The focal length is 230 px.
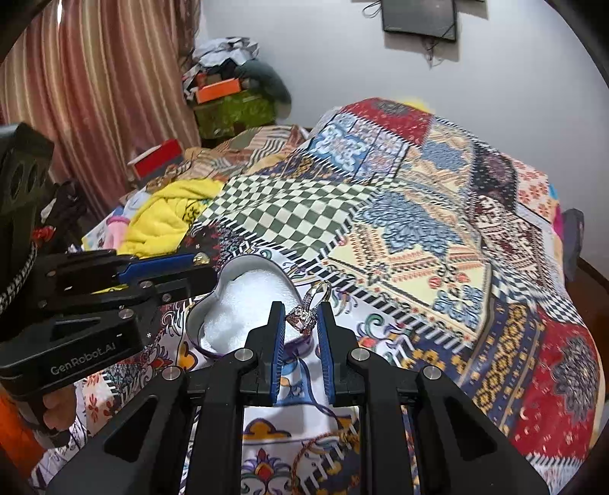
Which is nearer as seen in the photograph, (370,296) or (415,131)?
(370,296)

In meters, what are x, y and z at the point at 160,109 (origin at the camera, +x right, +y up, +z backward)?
(-1.005, 1.053, -1.280)

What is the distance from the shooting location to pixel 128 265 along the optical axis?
121 millimetres

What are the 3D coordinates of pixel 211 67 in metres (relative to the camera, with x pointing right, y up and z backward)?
(-0.563, 1.214, -1.122)

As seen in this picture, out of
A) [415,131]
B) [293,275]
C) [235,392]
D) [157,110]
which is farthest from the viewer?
[157,110]

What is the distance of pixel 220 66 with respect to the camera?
1.102 metres

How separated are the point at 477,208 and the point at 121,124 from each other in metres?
1.963

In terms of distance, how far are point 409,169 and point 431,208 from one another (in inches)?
8.05

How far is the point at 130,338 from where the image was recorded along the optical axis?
73 mm

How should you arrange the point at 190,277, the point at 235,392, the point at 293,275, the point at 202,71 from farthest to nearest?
the point at 202,71, the point at 293,275, the point at 190,277, the point at 235,392

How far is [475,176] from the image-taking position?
42.0 centimetres

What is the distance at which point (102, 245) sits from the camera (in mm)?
638

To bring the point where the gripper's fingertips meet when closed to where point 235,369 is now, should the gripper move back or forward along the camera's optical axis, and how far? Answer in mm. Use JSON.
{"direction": "back", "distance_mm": 59}

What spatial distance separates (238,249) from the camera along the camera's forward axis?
266mm

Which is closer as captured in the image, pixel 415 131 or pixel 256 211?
pixel 256 211

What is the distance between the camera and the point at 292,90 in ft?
4.550

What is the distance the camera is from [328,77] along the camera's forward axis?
1187 millimetres

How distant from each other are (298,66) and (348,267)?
1.607 metres

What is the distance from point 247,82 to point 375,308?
1.598 metres

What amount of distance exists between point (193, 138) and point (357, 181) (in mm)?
1585

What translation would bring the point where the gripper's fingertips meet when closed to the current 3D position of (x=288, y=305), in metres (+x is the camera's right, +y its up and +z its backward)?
(-0.008, -0.008, -0.064)

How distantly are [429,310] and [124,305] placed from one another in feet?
0.713

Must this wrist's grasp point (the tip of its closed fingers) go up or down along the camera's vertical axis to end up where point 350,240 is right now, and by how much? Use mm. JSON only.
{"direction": "up", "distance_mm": 48}

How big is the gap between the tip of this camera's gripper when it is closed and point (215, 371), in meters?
0.067

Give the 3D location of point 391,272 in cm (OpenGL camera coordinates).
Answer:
(8.8, -1.9, -20.7)

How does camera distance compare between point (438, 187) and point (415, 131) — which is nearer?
point (438, 187)

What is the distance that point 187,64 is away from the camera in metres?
1.344
